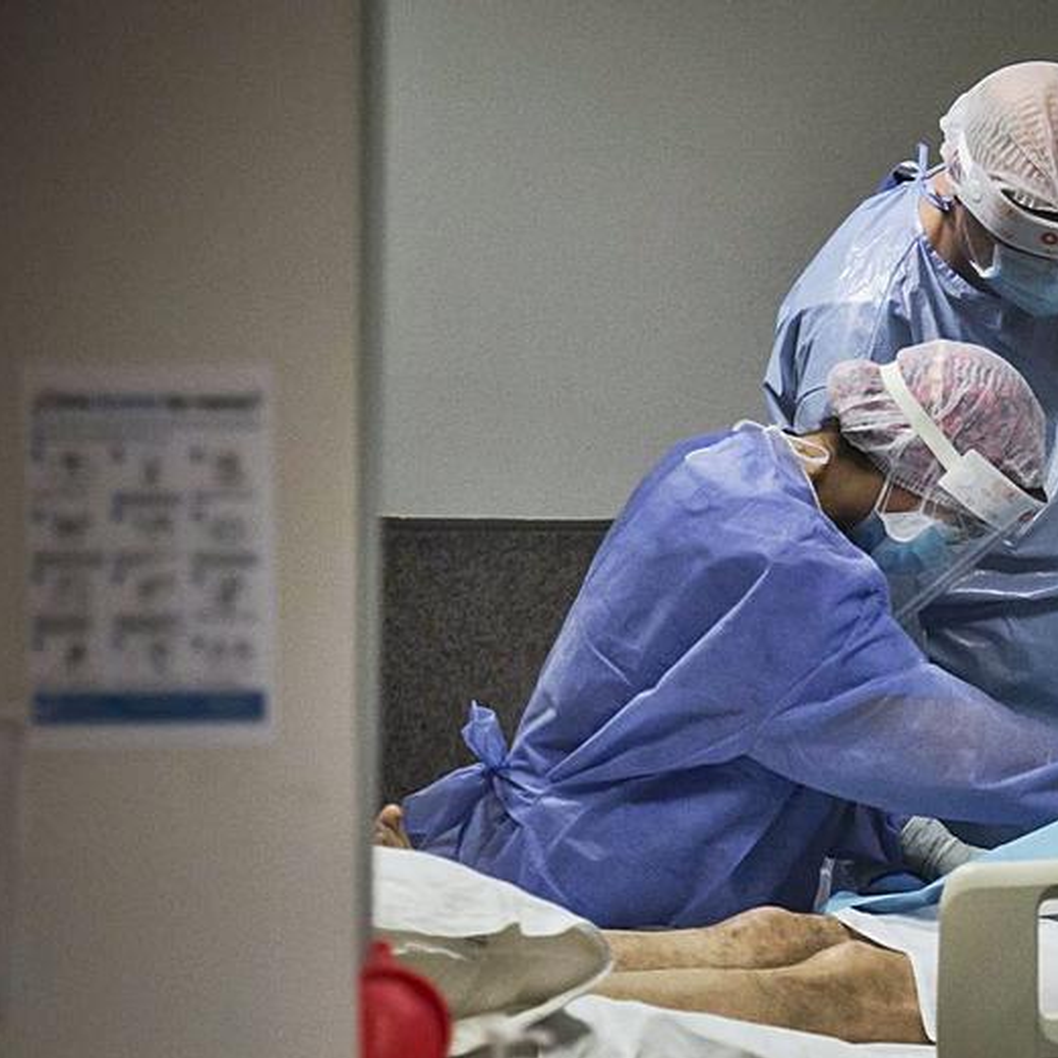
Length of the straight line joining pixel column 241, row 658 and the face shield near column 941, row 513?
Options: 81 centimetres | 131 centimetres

131 centimetres

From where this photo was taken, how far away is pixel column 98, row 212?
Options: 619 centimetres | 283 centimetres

283 centimetres

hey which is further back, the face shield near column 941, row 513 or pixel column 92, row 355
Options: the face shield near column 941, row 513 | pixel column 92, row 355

the face shield near column 941, row 513

